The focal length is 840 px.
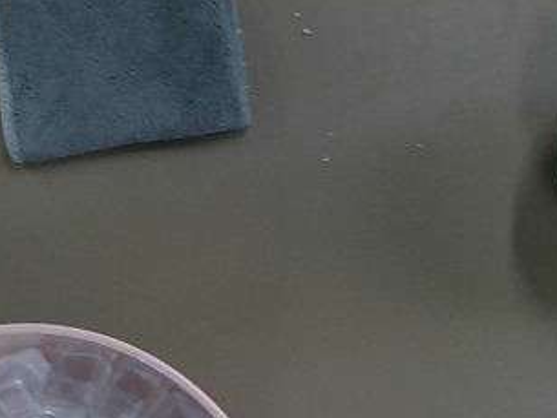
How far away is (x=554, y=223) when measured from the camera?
409mm

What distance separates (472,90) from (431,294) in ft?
0.341

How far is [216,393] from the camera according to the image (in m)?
0.402

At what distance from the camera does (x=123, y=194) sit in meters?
0.420

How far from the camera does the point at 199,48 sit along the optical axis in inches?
16.34

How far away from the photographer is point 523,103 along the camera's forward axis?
42.0 cm

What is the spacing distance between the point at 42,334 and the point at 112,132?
0.391ft

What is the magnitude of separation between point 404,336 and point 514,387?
54 mm

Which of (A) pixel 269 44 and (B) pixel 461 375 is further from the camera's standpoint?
(A) pixel 269 44

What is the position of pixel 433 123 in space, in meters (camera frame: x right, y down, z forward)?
(0.077, -0.043, 0.420)

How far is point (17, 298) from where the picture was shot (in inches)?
16.26

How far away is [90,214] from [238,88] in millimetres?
97

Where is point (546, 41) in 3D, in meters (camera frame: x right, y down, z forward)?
(0.134, -0.084, 0.425)

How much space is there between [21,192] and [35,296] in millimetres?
53

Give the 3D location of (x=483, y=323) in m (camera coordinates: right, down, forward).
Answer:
(0.096, 0.054, 0.403)

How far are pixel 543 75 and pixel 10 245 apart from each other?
0.913ft

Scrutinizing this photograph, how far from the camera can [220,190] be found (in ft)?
1.372

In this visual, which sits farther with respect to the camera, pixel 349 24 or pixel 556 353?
pixel 349 24

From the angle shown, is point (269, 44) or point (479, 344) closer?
point (479, 344)

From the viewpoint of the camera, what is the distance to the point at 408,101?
42.2cm

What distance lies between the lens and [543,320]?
0.402 m
